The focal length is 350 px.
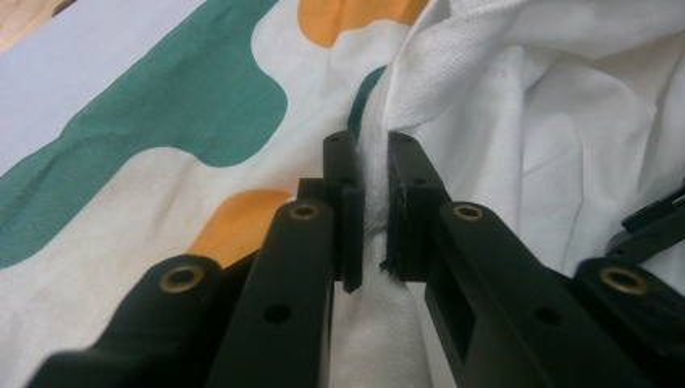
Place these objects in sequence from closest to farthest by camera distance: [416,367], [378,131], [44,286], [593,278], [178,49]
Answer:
[593,278], [416,367], [378,131], [44,286], [178,49]

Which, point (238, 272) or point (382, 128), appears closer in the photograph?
point (238, 272)

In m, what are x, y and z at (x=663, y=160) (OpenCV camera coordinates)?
(0.164, -0.017, 0.178)

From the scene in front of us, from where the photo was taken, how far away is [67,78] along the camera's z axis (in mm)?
222

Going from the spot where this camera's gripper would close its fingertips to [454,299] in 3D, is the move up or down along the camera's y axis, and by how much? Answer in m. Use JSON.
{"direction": "down", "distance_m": 0.027}

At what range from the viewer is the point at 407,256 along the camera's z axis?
0.290ft

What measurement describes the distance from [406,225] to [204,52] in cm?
15.6

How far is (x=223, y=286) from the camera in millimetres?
64

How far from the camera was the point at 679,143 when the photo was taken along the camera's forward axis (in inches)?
6.98

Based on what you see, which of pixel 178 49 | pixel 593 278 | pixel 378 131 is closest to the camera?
pixel 593 278

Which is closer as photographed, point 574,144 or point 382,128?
point 382,128

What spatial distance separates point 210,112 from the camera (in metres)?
0.18

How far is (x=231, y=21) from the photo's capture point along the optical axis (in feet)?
0.63

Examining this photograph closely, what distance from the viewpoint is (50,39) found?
23.5 centimetres

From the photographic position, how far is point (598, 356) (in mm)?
45

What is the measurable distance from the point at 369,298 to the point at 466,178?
0.241 feet

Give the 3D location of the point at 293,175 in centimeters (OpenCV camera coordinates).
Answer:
(-2.4, -0.9, 16.8)

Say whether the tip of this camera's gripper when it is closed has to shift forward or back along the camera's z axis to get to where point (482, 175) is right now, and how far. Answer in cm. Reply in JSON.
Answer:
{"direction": "forward", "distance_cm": 3.1}

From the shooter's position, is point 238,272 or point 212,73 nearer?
point 238,272

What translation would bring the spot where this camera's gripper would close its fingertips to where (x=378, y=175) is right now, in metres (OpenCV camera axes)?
(0.006, -0.001, -0.004)

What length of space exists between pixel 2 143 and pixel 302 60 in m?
0.18

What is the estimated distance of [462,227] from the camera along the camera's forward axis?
0.07 m

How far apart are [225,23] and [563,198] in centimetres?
19.5

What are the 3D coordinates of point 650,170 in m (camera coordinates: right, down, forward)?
(0.158, -0.012, 0.178)

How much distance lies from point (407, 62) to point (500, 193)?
6.1cm

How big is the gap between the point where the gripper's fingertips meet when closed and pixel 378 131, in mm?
17

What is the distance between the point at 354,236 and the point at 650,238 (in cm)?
12.7
